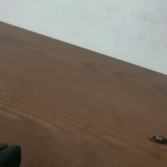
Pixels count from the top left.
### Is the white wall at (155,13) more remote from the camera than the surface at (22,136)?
Yes

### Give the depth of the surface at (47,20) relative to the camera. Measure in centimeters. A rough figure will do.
The depth is 59 centimeters.

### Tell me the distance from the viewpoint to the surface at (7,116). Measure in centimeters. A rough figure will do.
Depth: 32 centimeters.

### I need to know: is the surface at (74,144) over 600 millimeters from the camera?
No

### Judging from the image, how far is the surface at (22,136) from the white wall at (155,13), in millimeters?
Estimated: 451 millimeters.

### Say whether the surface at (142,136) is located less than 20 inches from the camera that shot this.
Yes

